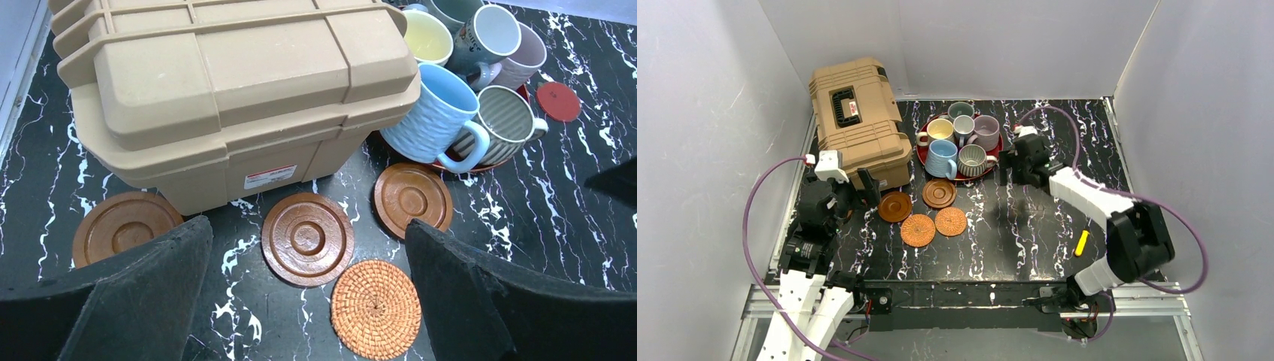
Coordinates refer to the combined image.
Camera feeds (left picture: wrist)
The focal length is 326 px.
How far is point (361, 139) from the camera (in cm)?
31.6
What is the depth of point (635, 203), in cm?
34.3
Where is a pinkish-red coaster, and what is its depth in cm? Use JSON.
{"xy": [558, 101], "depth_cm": 55.5}
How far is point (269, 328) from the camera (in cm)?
34.2
